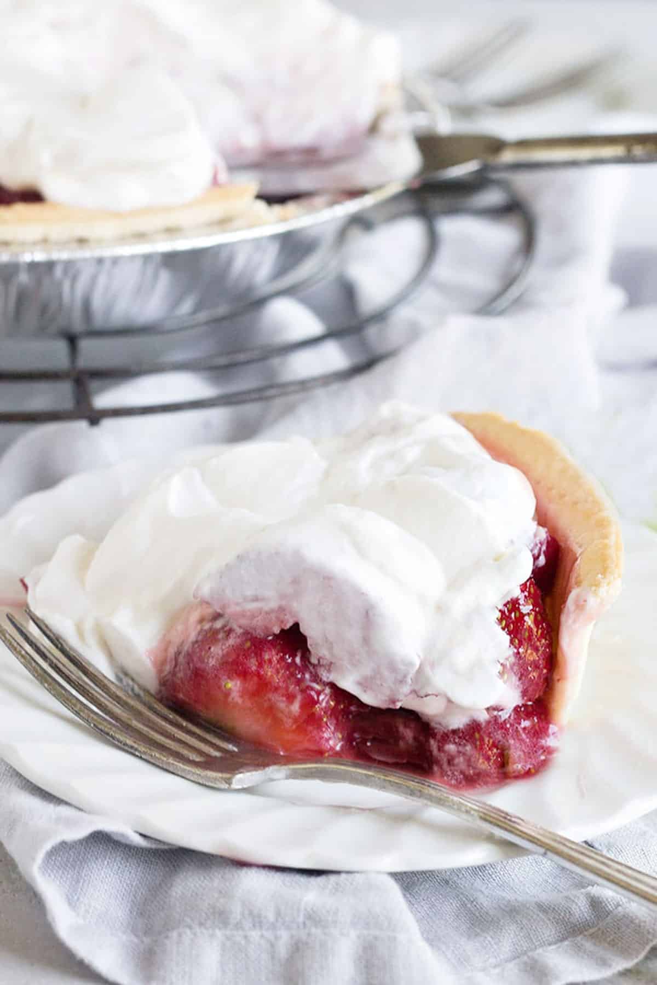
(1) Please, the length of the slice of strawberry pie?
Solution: 110 mm
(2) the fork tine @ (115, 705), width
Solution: 4 mm
